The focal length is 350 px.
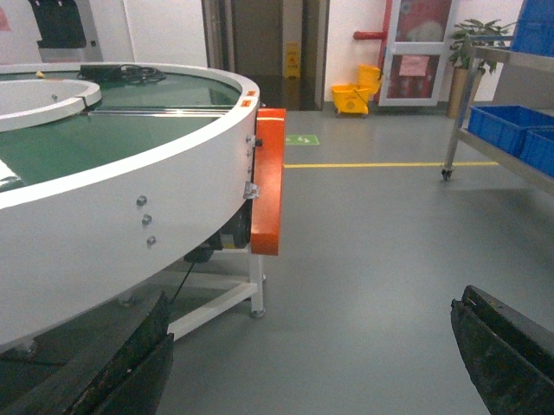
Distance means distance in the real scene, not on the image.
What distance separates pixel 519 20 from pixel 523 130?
0.690 metres

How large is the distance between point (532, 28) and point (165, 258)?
2.292 meters

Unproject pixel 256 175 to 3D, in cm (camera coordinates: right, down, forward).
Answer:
(-8.5, -11.8, 101.8)

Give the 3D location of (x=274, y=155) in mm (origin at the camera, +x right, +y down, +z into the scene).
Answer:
(-32, -178, 1016)

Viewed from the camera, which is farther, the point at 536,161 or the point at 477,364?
the point at 536,161

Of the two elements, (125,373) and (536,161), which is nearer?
(125,373)

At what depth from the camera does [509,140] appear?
6.366 feet

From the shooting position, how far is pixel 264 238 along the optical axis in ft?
3.339

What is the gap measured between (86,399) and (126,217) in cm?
62.1

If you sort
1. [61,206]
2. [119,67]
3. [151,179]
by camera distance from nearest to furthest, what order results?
[61,206] < [151,179] < [119,67]

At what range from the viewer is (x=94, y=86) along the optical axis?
4.119 feet

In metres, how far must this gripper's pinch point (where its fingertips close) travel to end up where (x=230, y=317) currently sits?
1.395

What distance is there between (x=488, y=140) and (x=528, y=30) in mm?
615

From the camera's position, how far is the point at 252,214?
40.07 inches

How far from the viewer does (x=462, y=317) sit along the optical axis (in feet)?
0.375

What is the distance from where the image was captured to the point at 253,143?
3.269ft

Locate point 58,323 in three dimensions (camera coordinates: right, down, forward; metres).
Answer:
(-0.396, 0.187, 0.606)

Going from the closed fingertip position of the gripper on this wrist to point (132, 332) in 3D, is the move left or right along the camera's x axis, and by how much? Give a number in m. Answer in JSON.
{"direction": "left", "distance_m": 0.044}

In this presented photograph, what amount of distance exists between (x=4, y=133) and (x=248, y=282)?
0.882 metres

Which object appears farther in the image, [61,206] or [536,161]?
[536,161]

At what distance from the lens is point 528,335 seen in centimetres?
7.7

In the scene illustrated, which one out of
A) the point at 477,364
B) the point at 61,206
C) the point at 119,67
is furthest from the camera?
the point at 119,67

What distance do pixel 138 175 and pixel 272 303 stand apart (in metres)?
0.995

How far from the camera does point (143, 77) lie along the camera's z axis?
157.9 centimetres

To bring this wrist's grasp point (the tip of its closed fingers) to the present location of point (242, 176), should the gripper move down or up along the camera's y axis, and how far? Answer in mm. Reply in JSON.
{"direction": "up", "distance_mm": 131}

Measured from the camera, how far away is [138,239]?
0.665m

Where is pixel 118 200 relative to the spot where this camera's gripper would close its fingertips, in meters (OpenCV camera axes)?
(-0.301, -0.051, 0.509)
